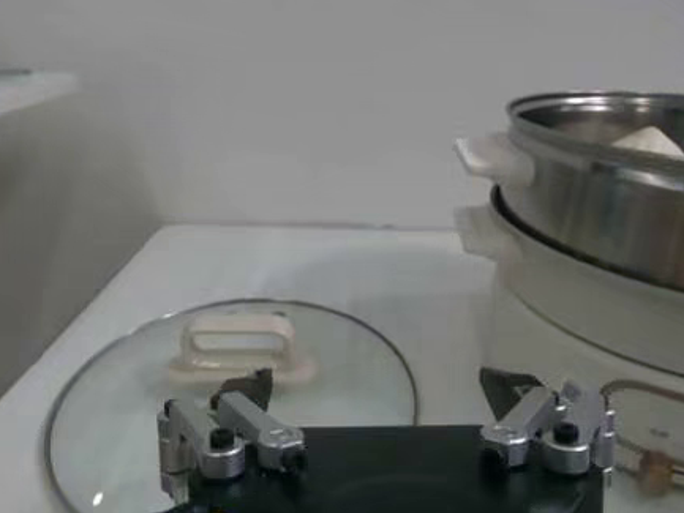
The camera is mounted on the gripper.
Q1. Point 681,136 and point 11,2: which of them is farther from the lens?
A1. point 11,2

Q2. Need depth of point 244,464 from the camera.
A2. Approximately 15.6cm.

Q3. Can you tell how far point 234,67 is from the camera?
A3. It's 65.7cm away.

Q4. Range to point 27,141?
A4. The camera is 71.3cm from point 27,141.

Q5. Range to point 345,144?
A5. It's about 69.3cm away.

